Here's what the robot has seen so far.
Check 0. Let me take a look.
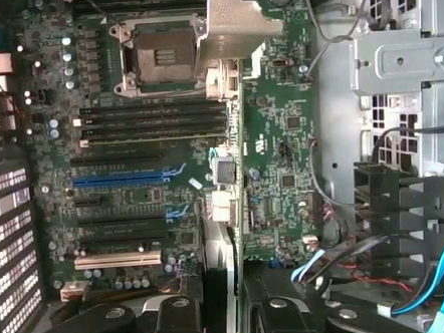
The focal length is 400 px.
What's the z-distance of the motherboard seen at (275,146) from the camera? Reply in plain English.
15.8 inches or so.
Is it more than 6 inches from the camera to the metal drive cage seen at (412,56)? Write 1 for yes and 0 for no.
1
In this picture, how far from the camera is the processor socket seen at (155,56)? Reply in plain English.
14.8 inches or so.
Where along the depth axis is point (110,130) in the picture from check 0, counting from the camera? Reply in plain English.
14.9 inches, roughly.
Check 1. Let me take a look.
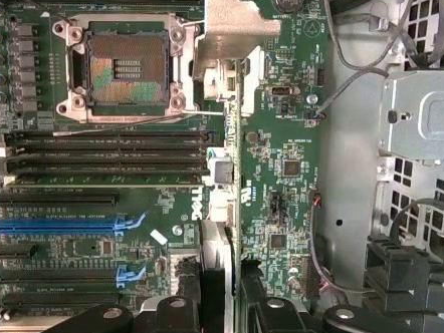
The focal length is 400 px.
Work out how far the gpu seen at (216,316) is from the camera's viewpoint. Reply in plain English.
Approximately 5.2 inches.
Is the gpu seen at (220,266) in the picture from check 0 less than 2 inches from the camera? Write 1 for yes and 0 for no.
0
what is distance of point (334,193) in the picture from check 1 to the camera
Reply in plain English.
Approximately 12.8 inches.
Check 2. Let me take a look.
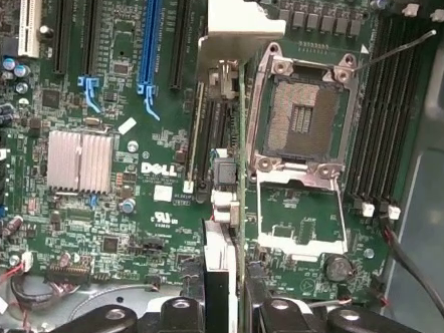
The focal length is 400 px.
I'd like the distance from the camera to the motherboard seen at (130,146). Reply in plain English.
I'd say 11.3 inches.
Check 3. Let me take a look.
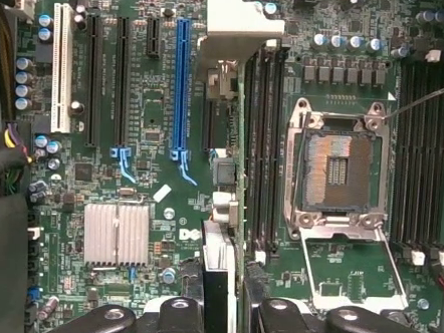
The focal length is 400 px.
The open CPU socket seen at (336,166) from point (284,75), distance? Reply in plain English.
Roughly 3.0 inches in a straight line.
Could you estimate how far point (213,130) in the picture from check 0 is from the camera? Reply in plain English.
It's 15.3 inches away.
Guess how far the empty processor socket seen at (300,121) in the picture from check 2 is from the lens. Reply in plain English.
Around 11.6 inches.
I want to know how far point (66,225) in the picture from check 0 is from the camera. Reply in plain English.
The depth is 15.5 inches.
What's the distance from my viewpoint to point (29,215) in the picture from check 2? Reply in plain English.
Somewhere near 11.4 inches.
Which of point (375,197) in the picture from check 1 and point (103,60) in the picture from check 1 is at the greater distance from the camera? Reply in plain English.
It's point (375,197) in the picture from check 1.
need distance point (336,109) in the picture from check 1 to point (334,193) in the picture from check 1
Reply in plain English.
roughly 2.6 inches
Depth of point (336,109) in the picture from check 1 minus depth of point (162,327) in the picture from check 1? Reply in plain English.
8.7 inches behind.
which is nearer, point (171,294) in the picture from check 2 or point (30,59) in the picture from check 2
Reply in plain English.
That's point (30,59) in the picture from check 2.
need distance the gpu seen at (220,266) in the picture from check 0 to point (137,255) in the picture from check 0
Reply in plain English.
Roughly 10.6 inches in a straight line.
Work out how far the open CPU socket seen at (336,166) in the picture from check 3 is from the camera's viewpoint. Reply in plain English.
I'd say 11.5 inches.
